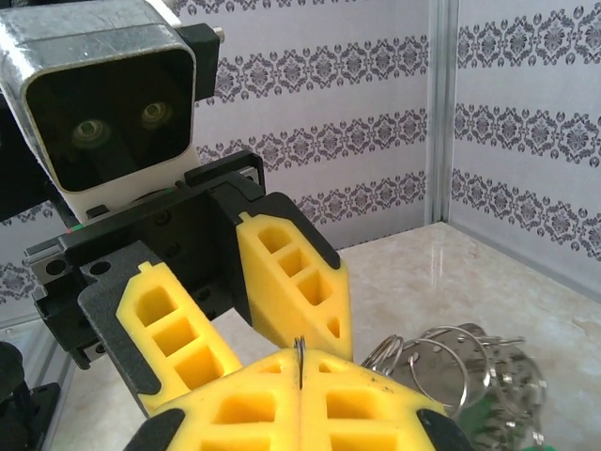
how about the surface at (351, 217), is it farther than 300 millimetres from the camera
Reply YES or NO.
YES
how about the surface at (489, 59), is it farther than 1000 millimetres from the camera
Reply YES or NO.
NO
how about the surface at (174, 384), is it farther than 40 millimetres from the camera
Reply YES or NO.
YES
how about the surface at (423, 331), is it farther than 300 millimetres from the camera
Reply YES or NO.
YES
